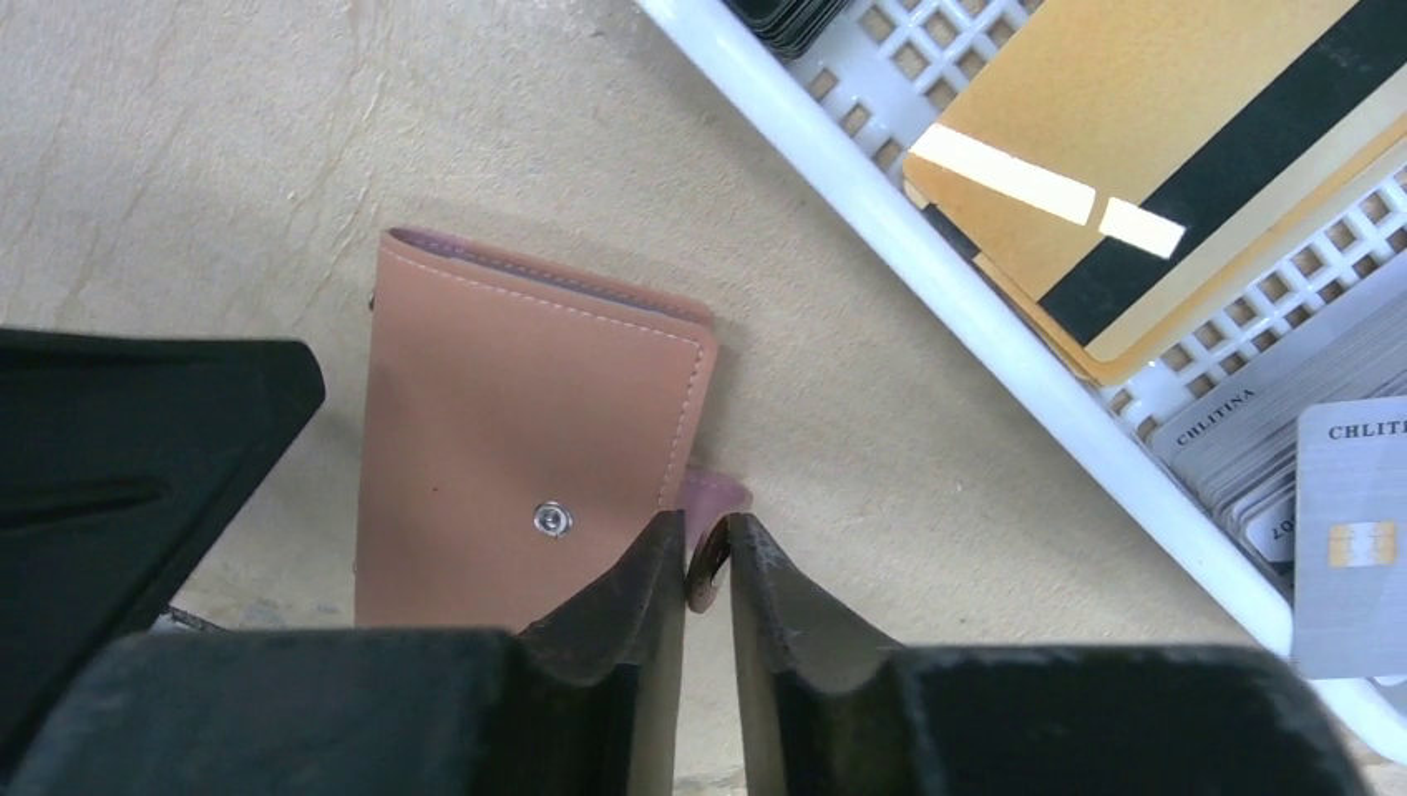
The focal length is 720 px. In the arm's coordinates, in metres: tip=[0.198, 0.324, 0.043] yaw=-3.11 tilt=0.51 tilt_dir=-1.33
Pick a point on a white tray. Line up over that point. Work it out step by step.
White tray: pixel (856, 108)
Where the gripper would land: (723, 473)
Gap right in the picture ≈ 0.027 m
Gap up in the picture ≈ 0.084 m
Picture right, in the arm's axes = (cos(yaw), sin(yaw)) = (cos(-3.11), sin(-3.11)) = (-1.000, -0.032)
Picture up, in the arm's axes = (-sin(yaw), cos(yaw)) = (0.032, -1.000)
Move = gap right * picture right + gap up * picture up = 0.027 * (-1.000, -0.032) + 0.084 * (0.032, -1.000) = (-0.024, -0.085) m
New position = tip + move = (0.198, 0.324) + (-0.024, -0.085) = (0.174, 0.239) m
Distance to move = sqrt((-0.024)^2 + (-0.085)^2) = 0.088 m
Lined up before the move (within 0.02 m)? 0.088 >= 0.02, so no
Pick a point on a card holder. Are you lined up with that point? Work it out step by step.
Card holder: pixel (540, 372)
Where the gripper would land: (723, 473)
Gap right in the picture ≈ -0.038 m
Gap up in the picture ≈ 0.030 m
Picture right, in the arm's axes = (cos(yaw), sin(yaw)) = (cos(-3.11), sin(-3.11)) = (-1.000, -0.032)
Picture up, in the arm's axes = (-sin(yaw), cos(yaw)) = (0.032, -1.000)
Move = gap right * picture right + gap up * picture up = -0.038 * (-1.000, -0.032) + 0.030 * (0.032, -1.000) = (0.039, -0.029) m
New position = tip + move = (0.198, 0.324) + (0.039, -0.029) = (0.237, 0.295) m
Distance to move = sqrt(0.039^2 + (-0.029)^2) = 0.049 m
Lined up (within 0.02 m)? 0.049 >= 0.02, so no
